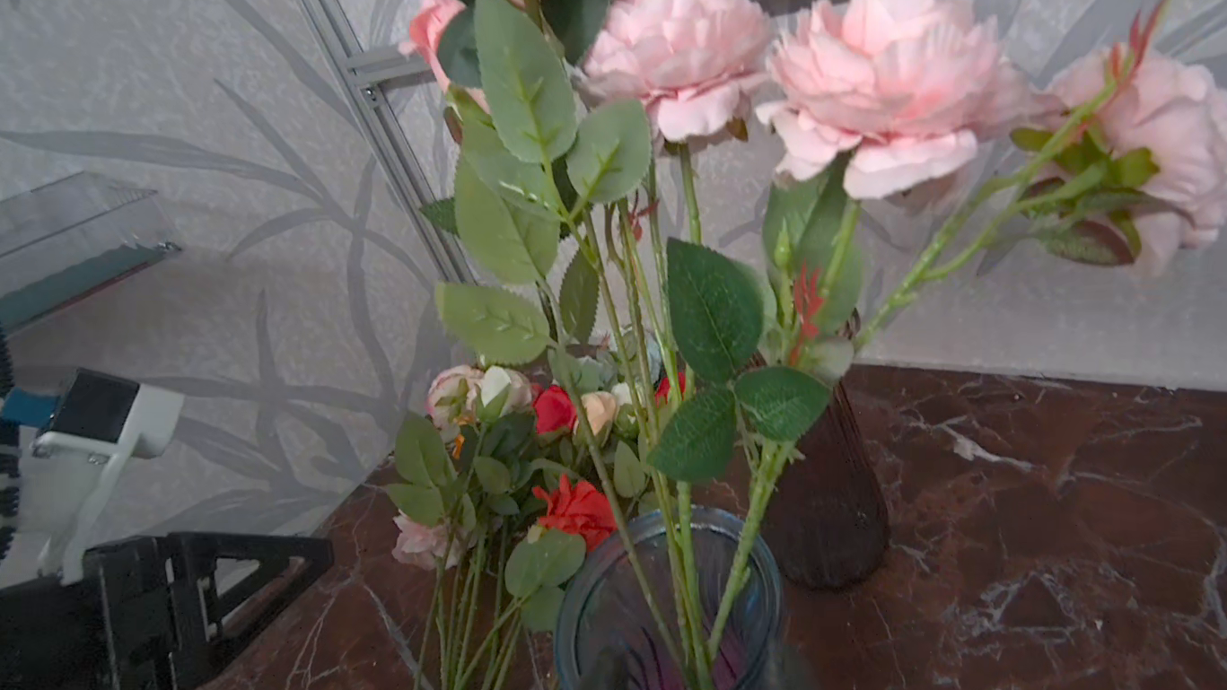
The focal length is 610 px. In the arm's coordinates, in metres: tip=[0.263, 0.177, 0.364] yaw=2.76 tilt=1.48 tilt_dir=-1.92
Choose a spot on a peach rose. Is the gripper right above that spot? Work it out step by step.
Peach rose: at (899, 81)
Where the gripper would land: below the picture
Offset right in the picture: about 0.070 m
Offset up in the picture: about 0.109 m
Picture right, in the arm's axes = (cos(yaw), sin(yaw)) = (cos(2.76), sin(2.76)) = (-0.928, 0.372)
Picture up, in the arm's axes = (-sin(yaw), cos(yaw)) = (-0.372, -0.928)
Move = offset right * picture right + offset up * picture up = 0.070 * (-0.928, 0.372) + 0.109 * (-0.372, -0.928) = (-0.106, -0.075) m
Target = tip + move = (0.263, 0.177) + (-0.106, -0.075) = (0.157, 0.102) m
Distance to move = sqrt((-0.106)^2 + (-0.075)^2) = 0.130 m
Lined up (within 0.02 m)? 0.130 >= 0.02, so no
